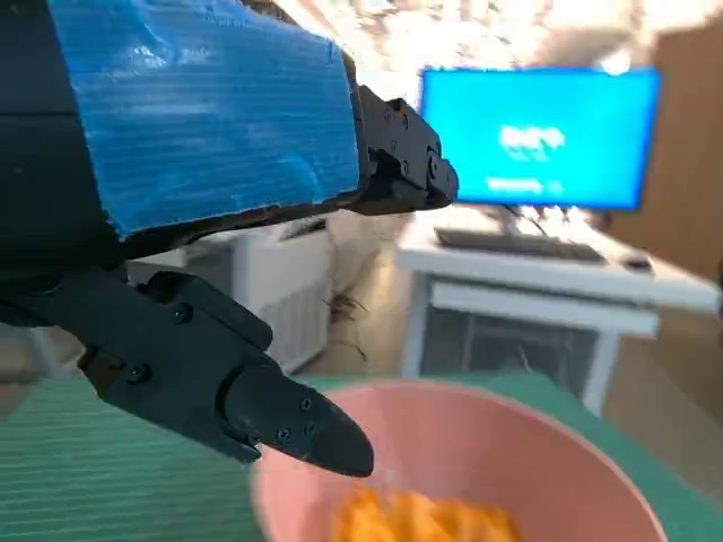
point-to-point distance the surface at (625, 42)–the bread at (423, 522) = 6120 mm
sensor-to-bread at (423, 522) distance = 238 mm
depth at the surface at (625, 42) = 4882 mm
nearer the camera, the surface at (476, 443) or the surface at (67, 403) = the surface at (476, 443)
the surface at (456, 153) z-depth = 1176 mm
